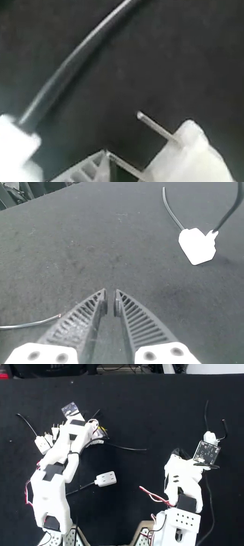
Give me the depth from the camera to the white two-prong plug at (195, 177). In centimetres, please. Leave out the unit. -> 11
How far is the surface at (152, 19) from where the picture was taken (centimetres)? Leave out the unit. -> 11
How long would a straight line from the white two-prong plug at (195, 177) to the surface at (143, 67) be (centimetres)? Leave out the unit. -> 3
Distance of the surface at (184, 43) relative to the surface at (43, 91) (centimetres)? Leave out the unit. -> 4
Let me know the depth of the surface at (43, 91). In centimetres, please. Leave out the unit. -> 11
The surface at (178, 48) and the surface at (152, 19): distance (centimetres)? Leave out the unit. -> 1
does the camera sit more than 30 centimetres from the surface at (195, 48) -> no
